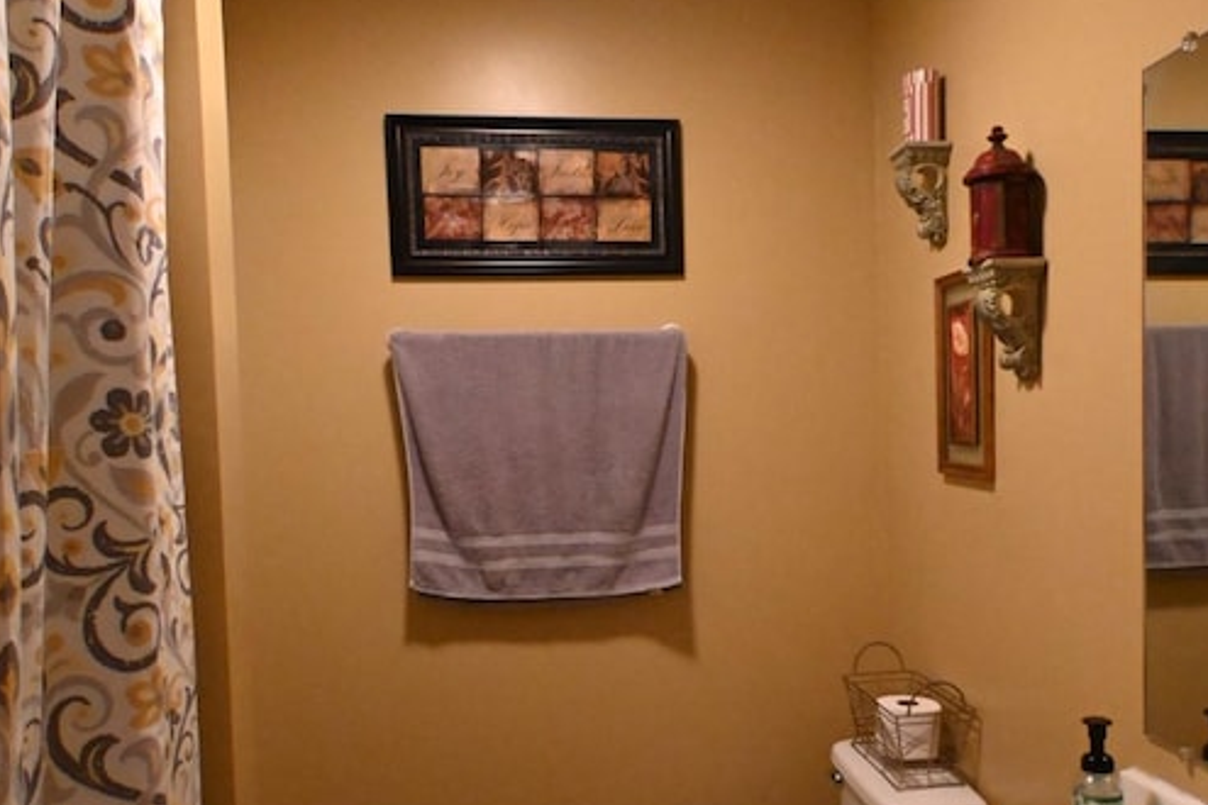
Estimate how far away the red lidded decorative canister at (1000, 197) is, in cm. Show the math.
Edges: (1000, 127), (1010, 262)
Actual size ≈ 22.2 cm
Apparent size = √((1010 - 1000)² + (262 - 127)²) = 135 px
Focal length ≈ 990 px
Depth = focal length × actual size / apparent size = 990 × 22.2 / 135 = 162.8 cm
